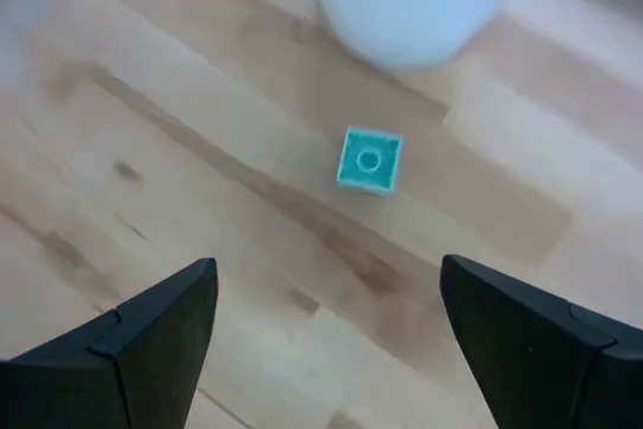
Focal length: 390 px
Ignoring sideways offset, the small block near (372, 160) is ahead of the fingertips along the gripper's pointing direction by 12 centimeters.
Compared with the fingertips, the small block near (372, 160) sits off to the side by 3 centimeters to the right.
